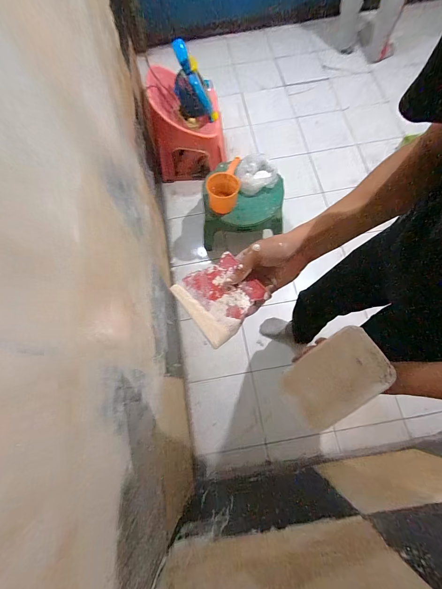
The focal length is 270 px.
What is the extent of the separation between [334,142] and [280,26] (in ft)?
3.139

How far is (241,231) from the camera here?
121.1 centimetres

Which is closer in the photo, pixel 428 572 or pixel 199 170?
pixel 428 572

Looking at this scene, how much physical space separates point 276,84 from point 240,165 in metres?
0.994

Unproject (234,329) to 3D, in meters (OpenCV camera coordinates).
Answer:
(0.019, 0.047, 0.370)

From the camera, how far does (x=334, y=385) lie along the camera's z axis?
454 millimetres

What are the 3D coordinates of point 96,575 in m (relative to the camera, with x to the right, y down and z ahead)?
(-0.164, 0.371, 0.361)

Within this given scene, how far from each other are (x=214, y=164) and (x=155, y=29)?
67.7 cm

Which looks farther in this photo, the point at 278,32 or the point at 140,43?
the point at 278,32

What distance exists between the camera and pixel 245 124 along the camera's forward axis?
1.668 m

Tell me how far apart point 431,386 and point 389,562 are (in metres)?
0.314

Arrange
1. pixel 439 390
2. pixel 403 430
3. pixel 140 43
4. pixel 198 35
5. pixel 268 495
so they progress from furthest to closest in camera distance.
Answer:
pixel 198 35, pixel 140 43, pixel 403 430, pixel 268 495, pixel 439 390

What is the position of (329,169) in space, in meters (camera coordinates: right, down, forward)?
(0.606, -0.698, 1.530)

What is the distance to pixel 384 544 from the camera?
51.2 cm

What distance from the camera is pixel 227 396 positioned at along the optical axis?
1.204 m

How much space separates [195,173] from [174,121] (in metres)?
0.324

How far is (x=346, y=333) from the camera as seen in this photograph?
0.470 m

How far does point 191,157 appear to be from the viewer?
4.800 ft

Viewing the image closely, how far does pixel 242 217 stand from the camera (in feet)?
3.857

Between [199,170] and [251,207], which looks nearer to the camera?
[251,207]

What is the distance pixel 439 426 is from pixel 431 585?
84.3 cm

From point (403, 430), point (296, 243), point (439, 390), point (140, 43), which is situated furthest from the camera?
point (140, 43)

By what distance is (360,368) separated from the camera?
17.64 inches
